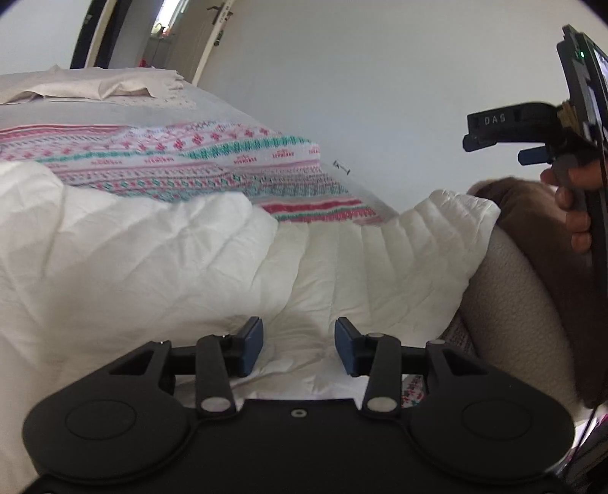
**If I drew a straight line from the surface at (172, 243) to the surface at (374, 95), how long would it be, in centimeters?**
My estimate is 109.0 cm.

**Between the surface at (184, 75) and the surface at (381, 374), what's closest to the camera?**
The nearer one is the surface at (381, 374).

**Would the surface at (496, 244) be farther from the viewpoint than the surface at (172, 243)?**
yes

**What is the distance between the camera and the surface at (374, 95), in centimeters?**
The depth is 96.7 cm.

**From the camera's point of view, is the surface at (186, 214) or the surface at (198, 102) farther away?**
the surface at (198, 102)

